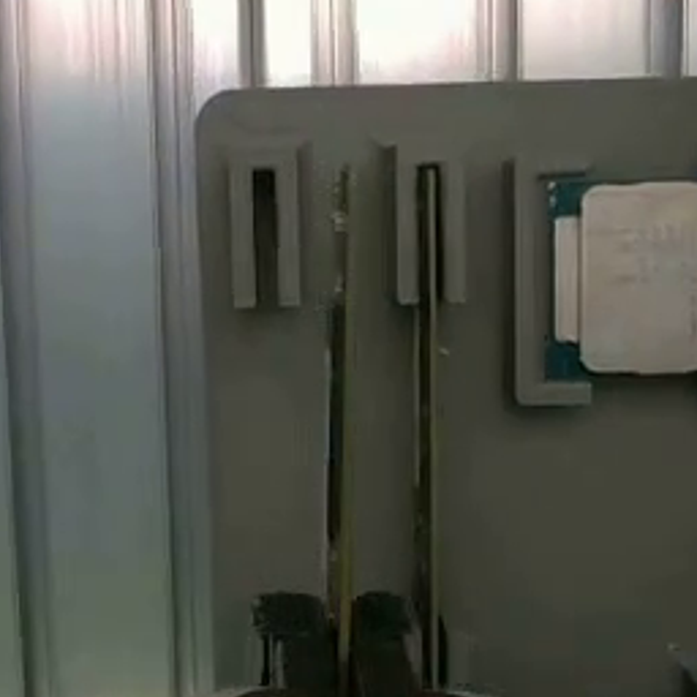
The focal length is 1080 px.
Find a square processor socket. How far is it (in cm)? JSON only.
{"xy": [660, 262], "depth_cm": 23.5}
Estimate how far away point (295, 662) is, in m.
0.130
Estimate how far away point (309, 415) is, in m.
0.255
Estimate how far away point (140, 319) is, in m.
0.266
